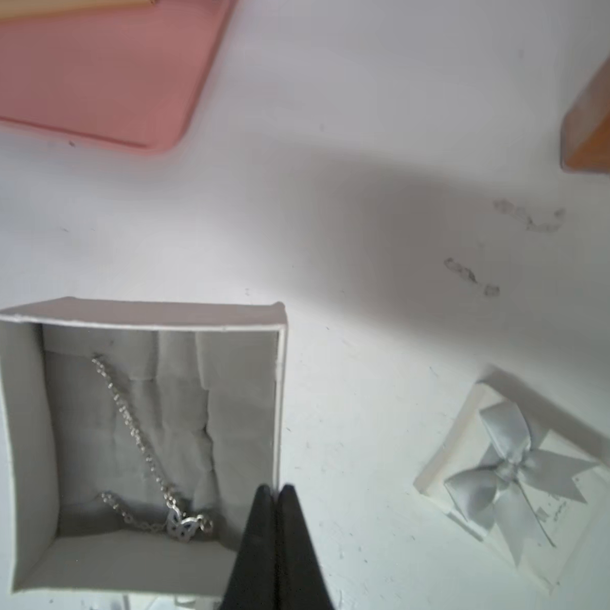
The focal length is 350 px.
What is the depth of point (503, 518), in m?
0.18
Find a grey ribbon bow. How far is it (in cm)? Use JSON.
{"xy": [485, 490], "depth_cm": 18.7}
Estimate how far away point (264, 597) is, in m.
0.06
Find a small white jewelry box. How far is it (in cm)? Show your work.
Location: (547, 462)
Edge pixels: (477, 540), (554, 429)
Apparent span = sqrt((554 - 477)**2 + (540 - 429)**2) = 135 px
True span ~ 7.0 cm
Depth = focal length * true span / apparent span = 350 * 7.0 / 135 = 18.1 cm
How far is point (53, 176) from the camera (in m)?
0.34
